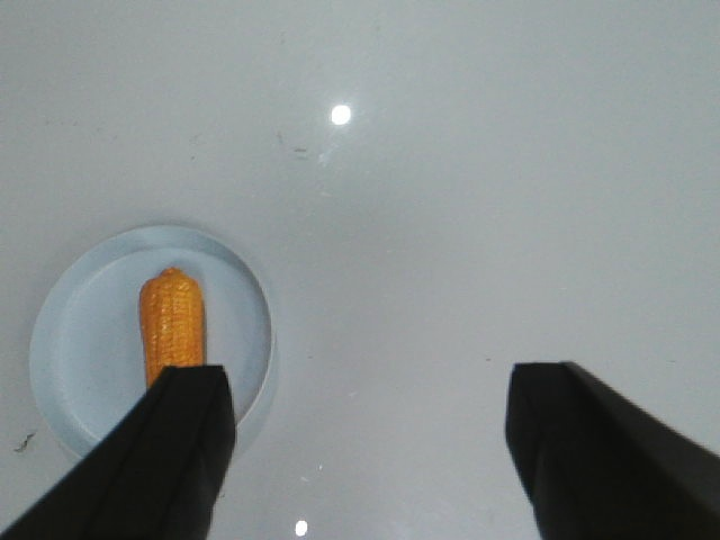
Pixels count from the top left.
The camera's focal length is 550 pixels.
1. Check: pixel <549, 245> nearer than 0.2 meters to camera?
no
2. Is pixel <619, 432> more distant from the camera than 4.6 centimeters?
yes
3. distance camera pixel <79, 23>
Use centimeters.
The camera is separated from pixel <79, 23> by 50.9 centimeters.
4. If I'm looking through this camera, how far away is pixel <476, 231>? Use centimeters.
In camera coordinates, pixel <476, 231> has a depth of 46.2 centimeters.
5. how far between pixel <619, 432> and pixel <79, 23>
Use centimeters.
The distance of pixel <619, 432> from pixel <79, 23> is about 56.9 centimeters.
